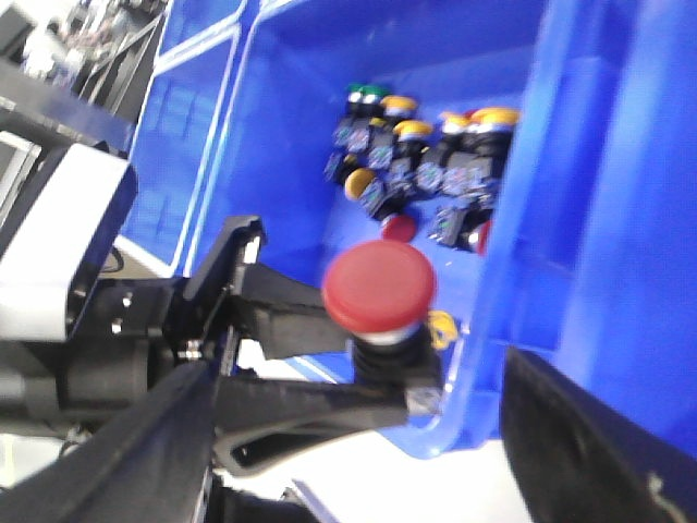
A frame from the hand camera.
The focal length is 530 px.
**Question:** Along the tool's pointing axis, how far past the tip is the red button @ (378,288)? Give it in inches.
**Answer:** 2.1

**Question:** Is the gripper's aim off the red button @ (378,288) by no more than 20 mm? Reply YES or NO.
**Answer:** YES.

